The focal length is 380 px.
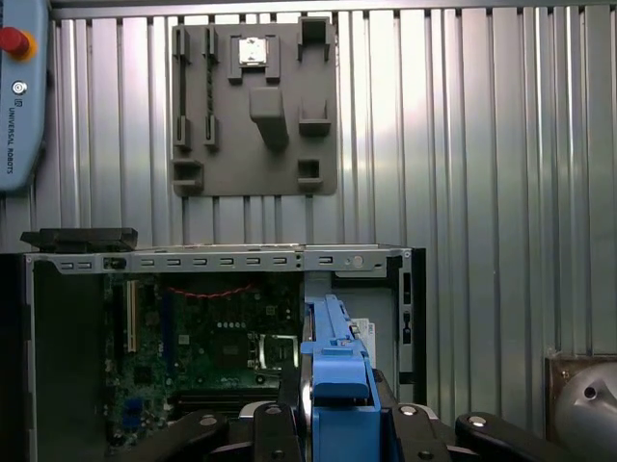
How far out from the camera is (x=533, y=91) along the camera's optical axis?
490mm

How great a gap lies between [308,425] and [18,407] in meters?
0.326

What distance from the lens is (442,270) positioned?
0.489 meters

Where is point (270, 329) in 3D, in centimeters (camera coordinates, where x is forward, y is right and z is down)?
(47.0, -4.7, 11.6)

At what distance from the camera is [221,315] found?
0.471 metres

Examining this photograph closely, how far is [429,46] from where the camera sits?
49.0 cm

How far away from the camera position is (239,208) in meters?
0.488

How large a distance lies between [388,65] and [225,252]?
338 millimetres

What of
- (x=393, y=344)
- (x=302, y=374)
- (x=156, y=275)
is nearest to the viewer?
(x=302, y=374)

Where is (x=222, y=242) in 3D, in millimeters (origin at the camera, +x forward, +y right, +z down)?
(488, -110, 8)

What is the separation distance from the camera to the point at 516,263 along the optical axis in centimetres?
48.9

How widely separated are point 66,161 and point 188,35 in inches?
8.92

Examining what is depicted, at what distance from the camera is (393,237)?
489 mm

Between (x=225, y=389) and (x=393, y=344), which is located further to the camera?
(x=225, y=389)

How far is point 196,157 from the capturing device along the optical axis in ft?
1.578

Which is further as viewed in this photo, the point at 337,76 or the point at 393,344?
the point at 337,76

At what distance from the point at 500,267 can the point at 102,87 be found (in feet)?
1.856
